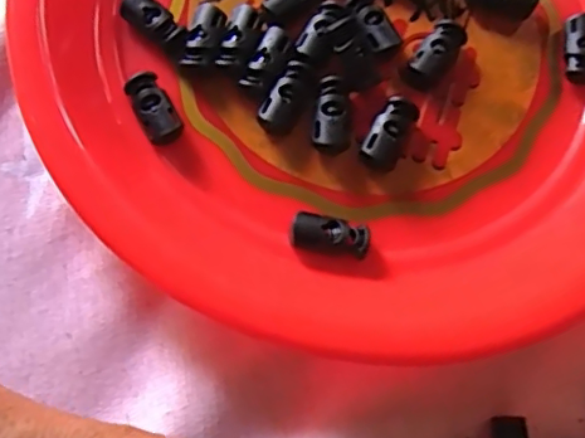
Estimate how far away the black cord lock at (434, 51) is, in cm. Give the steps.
Opposite edges: (458, 22), (411, 87)
Real span ≈ 3.1 cm
Span in pixels = √((458 - 411)² + (87 - 22)²) = 80 px
Focal length ≈ 700 px
Distance from the camera = focal length · real span / span in pixels = 700 · 3.1 / 80 = 27.1 cm
